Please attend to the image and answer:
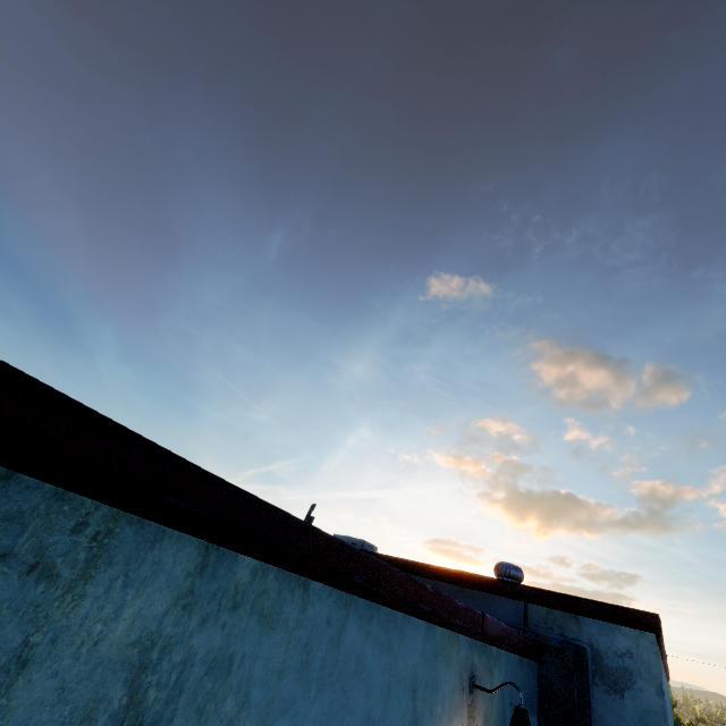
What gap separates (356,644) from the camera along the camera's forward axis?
2.49m

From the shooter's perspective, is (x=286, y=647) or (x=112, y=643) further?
(x=286, y=647)

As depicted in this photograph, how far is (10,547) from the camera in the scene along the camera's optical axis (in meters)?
1.20

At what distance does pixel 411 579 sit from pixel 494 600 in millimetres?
4984

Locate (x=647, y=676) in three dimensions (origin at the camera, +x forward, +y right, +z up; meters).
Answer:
(5.20, 4.07, -4.50)

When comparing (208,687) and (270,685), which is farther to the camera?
(270,685)

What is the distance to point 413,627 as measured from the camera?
10.1 feet

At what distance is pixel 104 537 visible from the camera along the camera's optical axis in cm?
141

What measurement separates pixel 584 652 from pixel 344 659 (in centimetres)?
553

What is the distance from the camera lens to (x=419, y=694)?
3027mm

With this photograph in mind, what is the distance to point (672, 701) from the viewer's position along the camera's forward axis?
247ft

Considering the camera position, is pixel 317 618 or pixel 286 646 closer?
pixel 286 646

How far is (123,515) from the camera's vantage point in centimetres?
147

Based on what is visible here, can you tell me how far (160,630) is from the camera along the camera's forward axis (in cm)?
153

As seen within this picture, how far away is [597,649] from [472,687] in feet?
10.6

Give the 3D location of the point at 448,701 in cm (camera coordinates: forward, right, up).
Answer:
(341, 80, -318)

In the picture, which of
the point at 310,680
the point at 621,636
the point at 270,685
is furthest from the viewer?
the point at 621,636

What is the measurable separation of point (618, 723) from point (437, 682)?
405cm

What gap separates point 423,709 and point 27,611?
3.22 meters

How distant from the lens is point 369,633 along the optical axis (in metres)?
2.61

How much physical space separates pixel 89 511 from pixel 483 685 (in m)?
4.75

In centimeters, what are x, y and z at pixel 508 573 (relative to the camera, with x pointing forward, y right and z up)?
(765, 307, -444)

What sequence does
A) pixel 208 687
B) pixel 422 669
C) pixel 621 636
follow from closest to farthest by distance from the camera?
pixel 208 687 → pixel 422 669 → pixel 621 636
